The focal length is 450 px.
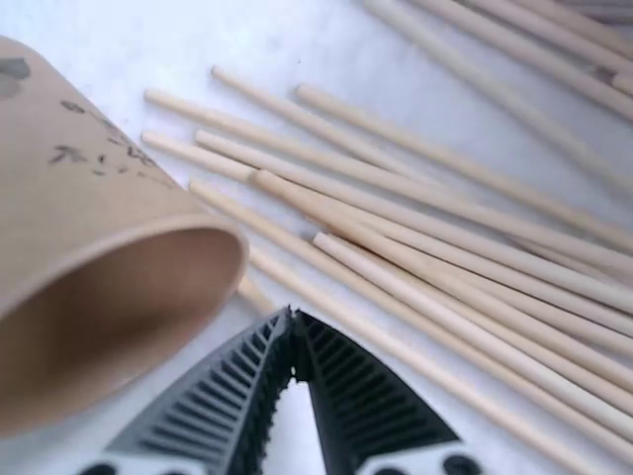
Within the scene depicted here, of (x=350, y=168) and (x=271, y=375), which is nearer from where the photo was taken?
(x=271, y=375)

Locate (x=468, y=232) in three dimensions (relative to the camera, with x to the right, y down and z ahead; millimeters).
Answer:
(47, -2, 140)

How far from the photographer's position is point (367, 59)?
0.508ft

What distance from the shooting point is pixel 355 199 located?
14.5cm

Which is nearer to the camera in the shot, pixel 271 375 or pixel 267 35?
pixel 271 375

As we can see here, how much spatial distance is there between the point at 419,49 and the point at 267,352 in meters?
0.114

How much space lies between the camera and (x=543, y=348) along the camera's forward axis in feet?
0.432

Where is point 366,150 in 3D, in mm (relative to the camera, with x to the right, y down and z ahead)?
(16, -29, 148)

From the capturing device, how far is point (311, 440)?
13.5cm

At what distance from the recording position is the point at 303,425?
5.34 inches

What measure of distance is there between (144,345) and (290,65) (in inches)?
4.11

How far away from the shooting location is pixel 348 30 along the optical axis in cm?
15.7

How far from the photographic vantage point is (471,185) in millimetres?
144

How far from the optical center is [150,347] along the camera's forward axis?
0.136m

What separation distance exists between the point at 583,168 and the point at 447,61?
0.056 metres

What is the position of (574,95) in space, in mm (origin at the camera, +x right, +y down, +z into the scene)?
(84, -47, 147)

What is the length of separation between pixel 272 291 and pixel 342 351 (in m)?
0.043

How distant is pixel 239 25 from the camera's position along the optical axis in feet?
0.530

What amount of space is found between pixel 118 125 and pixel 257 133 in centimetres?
5.1

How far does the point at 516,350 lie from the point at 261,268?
0.267 feet
